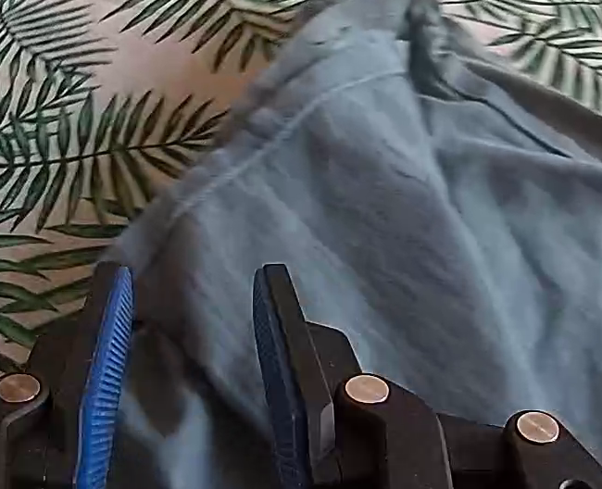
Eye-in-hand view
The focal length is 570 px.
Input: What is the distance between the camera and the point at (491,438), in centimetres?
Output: Approx. 8.0 cm.
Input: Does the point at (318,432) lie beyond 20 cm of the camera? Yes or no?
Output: No.
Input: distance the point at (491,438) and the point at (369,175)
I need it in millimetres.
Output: Approx. 88 mm.
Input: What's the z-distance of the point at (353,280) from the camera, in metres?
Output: Approx. 0.141 m.
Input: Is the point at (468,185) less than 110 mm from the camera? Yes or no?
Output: No.
